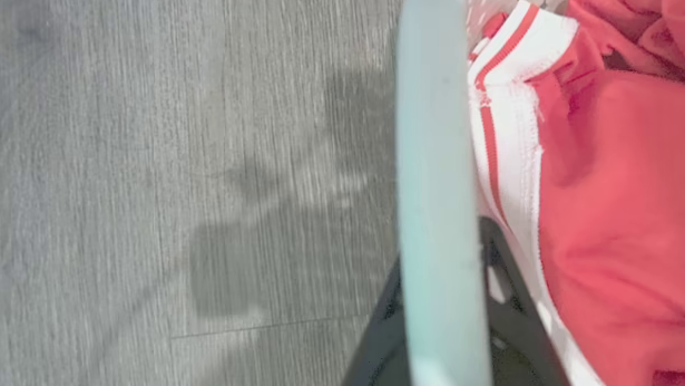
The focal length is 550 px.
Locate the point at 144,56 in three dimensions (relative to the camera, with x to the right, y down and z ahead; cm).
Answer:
(-10.0, -7.1, 30.9)

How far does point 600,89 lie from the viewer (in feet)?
0.525

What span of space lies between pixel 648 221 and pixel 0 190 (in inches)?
12.14

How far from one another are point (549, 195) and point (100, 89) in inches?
9.66

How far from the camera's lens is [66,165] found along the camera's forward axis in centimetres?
31.2

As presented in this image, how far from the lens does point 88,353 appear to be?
31.1cm

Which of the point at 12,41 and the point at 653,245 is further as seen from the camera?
the point at 12,41

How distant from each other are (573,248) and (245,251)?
0.186 meters

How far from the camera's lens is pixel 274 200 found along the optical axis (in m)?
0.301

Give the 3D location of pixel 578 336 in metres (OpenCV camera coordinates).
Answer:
(0.073, 0.045, 0.162)

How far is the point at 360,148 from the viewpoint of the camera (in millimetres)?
297

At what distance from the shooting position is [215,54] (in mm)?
305

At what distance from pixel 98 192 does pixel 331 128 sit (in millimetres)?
120

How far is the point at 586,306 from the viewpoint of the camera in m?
0.161

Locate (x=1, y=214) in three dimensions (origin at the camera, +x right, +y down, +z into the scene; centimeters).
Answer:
(-16.7, 1.0, 31.6)

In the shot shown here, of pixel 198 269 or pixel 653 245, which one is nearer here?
pixel 653 245

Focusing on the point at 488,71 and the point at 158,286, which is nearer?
the point at 488,71

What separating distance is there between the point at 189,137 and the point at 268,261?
0.076 metres

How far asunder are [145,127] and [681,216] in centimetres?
25.9

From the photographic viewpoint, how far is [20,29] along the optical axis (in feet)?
1.038

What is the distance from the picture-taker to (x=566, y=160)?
162 millimetres
